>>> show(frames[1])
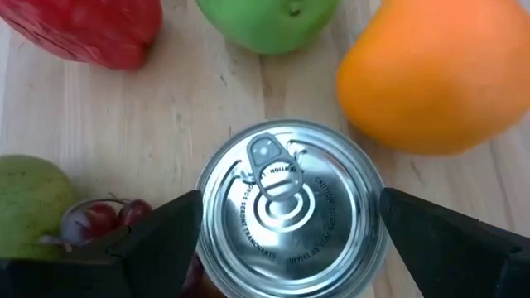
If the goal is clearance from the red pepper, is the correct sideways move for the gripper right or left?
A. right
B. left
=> A.
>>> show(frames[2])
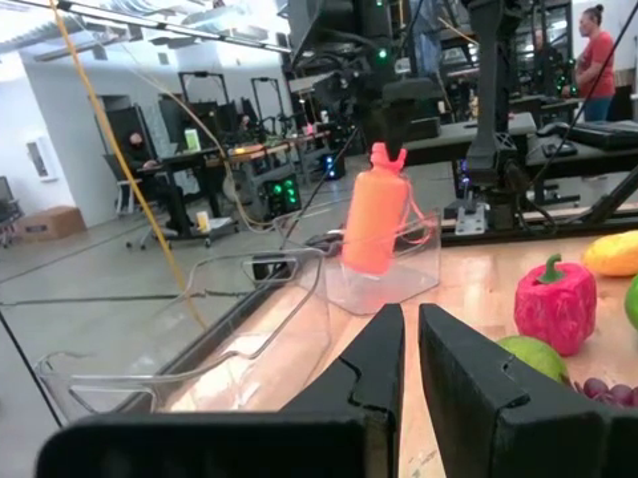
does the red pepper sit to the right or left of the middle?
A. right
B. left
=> A.
